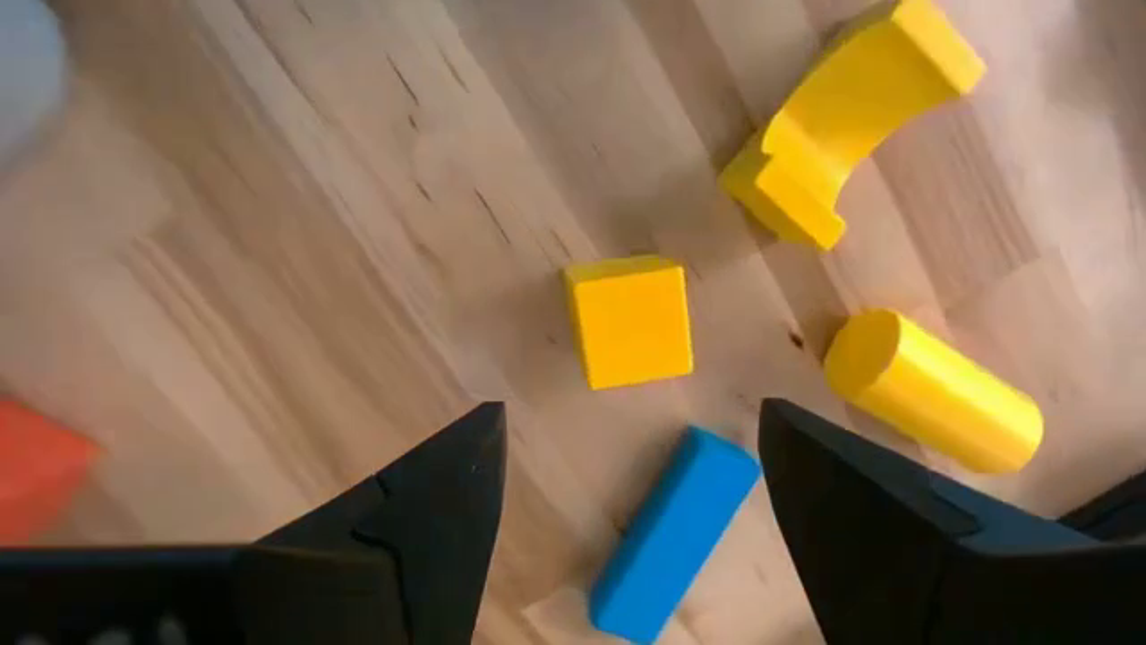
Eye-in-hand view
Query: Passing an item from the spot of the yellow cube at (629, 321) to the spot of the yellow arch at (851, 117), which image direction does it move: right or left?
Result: Right.
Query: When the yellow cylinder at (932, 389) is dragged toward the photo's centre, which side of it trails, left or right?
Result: Right.
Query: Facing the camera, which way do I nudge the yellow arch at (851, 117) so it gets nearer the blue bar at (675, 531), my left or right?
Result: Right.
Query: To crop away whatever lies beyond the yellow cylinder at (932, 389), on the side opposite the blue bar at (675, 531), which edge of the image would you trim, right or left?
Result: Right.
